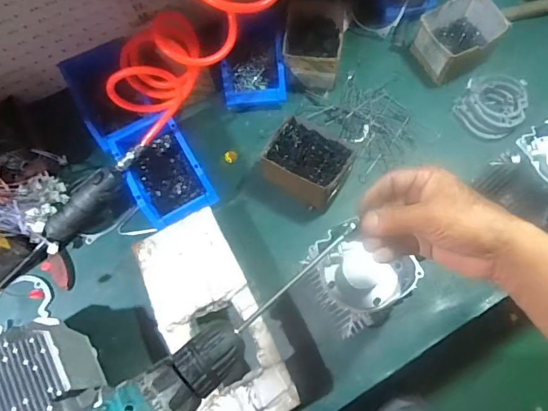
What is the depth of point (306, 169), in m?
0.72
